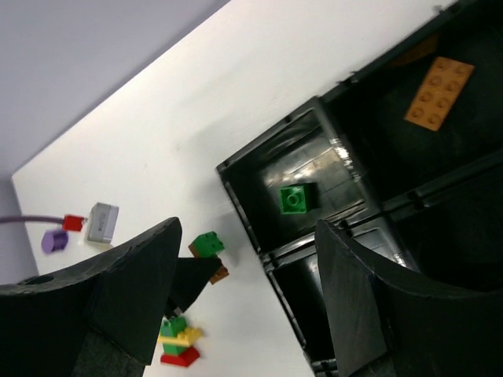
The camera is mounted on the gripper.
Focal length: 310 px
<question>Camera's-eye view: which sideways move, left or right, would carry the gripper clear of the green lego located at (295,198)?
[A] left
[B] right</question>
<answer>A</answer>
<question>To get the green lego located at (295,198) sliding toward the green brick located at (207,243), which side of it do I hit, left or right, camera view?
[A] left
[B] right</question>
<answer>B</answer>
